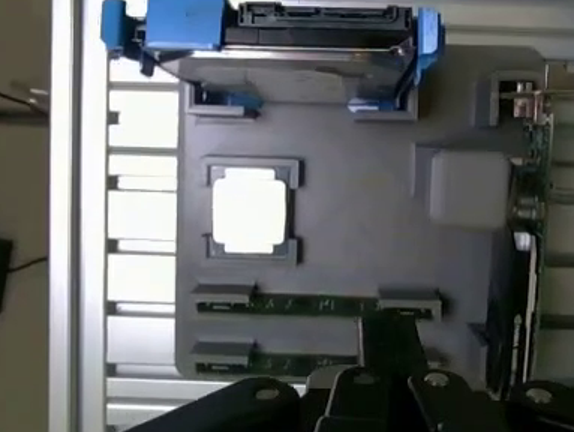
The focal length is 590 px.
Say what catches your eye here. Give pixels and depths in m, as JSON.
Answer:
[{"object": "ram", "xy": [309, 305], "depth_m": 0.362}, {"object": "grey holder", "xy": [355, 242], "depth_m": 0.356}]

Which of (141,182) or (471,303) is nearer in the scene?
(471,303)

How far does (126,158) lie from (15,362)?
3.694ft

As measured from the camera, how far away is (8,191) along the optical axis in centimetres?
128.6

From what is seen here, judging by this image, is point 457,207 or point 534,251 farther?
point 534,251

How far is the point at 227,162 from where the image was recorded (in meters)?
0.349

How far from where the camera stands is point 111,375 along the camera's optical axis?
39.7 cm

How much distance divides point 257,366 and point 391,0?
23.7cm

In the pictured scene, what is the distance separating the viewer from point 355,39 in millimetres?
199

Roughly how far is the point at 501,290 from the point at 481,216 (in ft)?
0.327

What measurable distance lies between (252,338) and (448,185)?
0.651 feet

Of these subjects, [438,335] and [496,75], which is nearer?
[496,75]

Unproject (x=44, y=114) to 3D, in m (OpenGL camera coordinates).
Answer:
(-0.295, 0.125, -0.738)

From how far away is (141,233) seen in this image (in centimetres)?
38.0

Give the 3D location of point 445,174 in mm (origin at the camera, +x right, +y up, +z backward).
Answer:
(58, 15, -211)

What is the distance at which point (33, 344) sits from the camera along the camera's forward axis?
132.5 centimetres

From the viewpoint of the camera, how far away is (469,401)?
0.104 meters

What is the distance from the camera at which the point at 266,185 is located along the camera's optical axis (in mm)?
345
